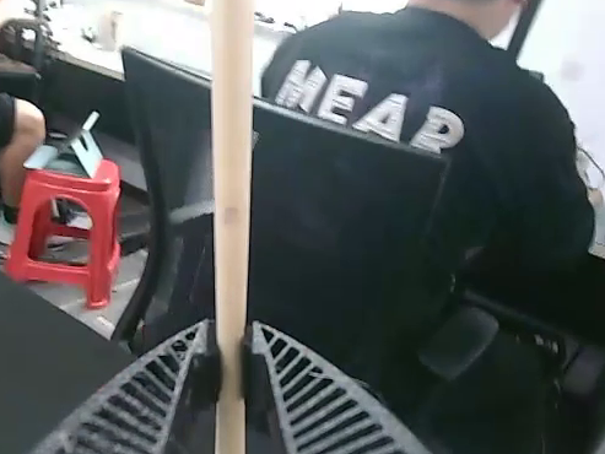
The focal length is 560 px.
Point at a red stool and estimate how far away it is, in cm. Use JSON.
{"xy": [97, 194], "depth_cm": 153.3}
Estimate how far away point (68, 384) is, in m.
0.398
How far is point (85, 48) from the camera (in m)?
2.101
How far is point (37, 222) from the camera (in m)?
1.622
